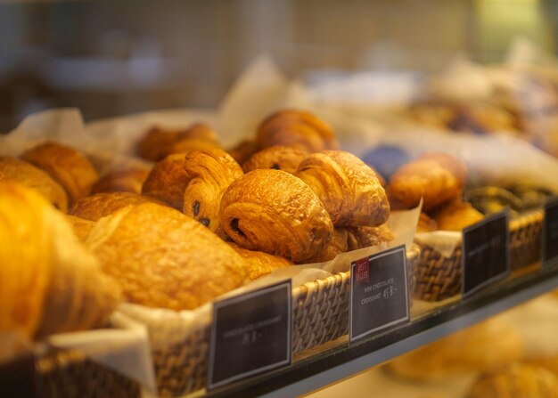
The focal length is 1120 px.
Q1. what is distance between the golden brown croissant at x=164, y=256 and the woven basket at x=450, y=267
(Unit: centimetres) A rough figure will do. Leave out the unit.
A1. 35

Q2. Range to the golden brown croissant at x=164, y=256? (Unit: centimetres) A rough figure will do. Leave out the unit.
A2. 78

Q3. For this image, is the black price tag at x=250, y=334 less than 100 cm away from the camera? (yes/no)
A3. yes

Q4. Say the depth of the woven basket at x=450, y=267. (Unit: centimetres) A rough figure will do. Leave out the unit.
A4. 103

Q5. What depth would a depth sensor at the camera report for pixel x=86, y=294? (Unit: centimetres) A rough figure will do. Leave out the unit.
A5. 70

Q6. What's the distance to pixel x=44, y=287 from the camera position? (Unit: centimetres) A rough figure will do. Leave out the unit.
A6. 68

